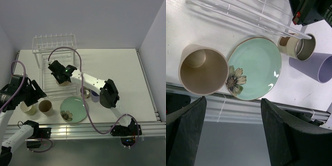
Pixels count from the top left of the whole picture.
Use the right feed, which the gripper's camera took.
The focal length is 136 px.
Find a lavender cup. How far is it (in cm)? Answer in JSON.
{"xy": [318, 66], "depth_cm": 37.2}
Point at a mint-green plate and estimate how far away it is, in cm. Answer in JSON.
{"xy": [254, 68], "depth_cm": 42.2}
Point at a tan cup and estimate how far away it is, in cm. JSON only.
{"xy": [203, 74], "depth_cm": 31.6}
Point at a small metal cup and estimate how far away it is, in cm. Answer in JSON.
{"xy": [301, 46], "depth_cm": 43.2}
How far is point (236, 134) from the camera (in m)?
0.51
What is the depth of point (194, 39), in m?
0.32
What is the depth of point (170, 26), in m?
0.29
